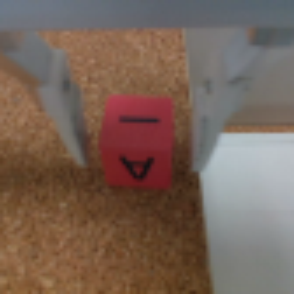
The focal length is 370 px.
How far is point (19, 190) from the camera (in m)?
0.197
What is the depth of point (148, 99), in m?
0.187
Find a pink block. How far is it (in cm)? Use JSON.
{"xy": [134, 145], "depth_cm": 17.0}
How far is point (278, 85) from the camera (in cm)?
45.9
